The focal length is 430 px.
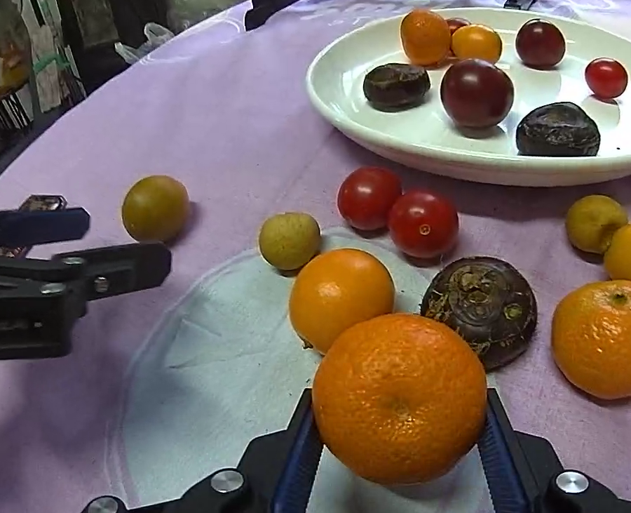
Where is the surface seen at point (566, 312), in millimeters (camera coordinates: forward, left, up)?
(120, -79, -17)

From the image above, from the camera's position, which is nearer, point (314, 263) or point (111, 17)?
point (314, 263)

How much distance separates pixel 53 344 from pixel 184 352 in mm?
77

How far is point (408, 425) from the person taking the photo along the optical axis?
0.089 metres

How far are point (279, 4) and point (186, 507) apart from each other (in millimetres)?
638

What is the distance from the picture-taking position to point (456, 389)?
9.2 centimetres

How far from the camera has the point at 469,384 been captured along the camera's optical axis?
93 millimetres

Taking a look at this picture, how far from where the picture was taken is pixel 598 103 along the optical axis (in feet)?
0.750

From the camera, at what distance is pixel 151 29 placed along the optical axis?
1.104 m

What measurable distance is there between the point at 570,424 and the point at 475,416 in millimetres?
54

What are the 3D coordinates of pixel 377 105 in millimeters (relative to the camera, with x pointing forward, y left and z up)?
(265, -37, 98)

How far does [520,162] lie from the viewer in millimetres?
155

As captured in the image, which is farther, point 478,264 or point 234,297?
point 234,297

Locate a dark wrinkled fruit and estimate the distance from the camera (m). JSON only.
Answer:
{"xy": [479, 308], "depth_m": 0.136}

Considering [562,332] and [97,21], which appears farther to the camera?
[97,21]

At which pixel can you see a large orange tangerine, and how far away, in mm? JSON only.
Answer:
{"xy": [400, 398], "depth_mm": 92}

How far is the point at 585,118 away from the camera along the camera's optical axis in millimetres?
176

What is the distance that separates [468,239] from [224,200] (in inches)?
5.51

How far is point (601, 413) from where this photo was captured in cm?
11.4
